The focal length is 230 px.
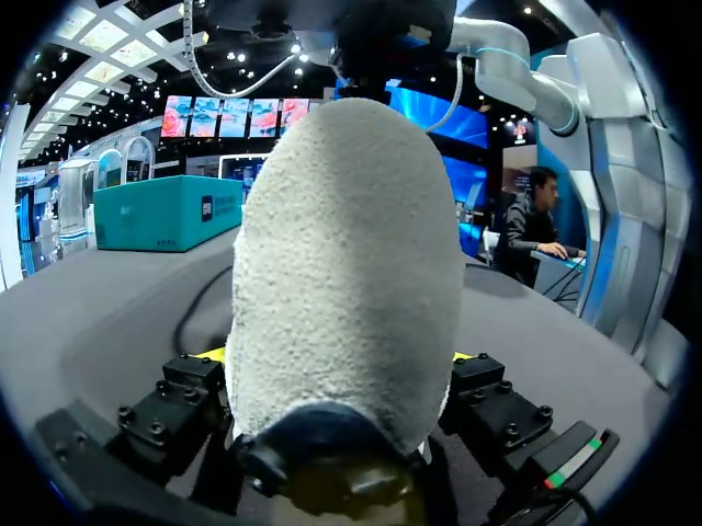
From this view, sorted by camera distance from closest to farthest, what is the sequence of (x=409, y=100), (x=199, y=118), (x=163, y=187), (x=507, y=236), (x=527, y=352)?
1. (x=527, y=352)
2. (x=163, y=187)
3. (x=507, y=236)
4. (x=409, y=100)
5. (x=199, y=118)

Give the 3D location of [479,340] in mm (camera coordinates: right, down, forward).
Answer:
(122, 70, 174)

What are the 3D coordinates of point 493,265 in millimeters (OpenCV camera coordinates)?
(1065, 24, 1407)

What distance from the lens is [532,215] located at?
106.3cm

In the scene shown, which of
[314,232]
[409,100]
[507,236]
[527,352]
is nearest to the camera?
[314,232]

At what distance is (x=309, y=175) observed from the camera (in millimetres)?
56

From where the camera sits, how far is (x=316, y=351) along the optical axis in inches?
2.06

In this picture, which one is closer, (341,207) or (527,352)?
(341,207)

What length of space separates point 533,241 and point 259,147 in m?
4.957

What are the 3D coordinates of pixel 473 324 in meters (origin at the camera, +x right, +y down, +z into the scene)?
(0.130, 0.063, 0.201)

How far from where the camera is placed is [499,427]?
4.0 cm

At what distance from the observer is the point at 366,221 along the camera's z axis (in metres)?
0.056

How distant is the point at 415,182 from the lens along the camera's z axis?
58 millimetres

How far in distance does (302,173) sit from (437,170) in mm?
38

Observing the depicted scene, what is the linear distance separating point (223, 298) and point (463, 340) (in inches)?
9.28

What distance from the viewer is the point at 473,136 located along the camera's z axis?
283.0 centimetres

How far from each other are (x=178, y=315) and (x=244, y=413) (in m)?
0.173

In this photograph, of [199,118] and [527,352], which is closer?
[527,352]

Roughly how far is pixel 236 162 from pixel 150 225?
15.757ft

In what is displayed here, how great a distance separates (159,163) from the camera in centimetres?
354.8

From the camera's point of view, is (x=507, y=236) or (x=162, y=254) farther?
(x=507, y=236)

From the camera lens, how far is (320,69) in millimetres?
3809

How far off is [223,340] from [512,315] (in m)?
0.302
